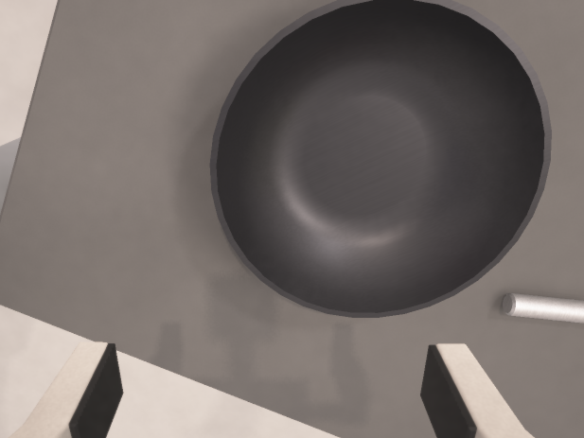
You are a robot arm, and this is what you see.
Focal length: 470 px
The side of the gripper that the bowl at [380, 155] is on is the right.
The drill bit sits 220mm from the gripper's fingertips.
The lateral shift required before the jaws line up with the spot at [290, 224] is 11mm right.
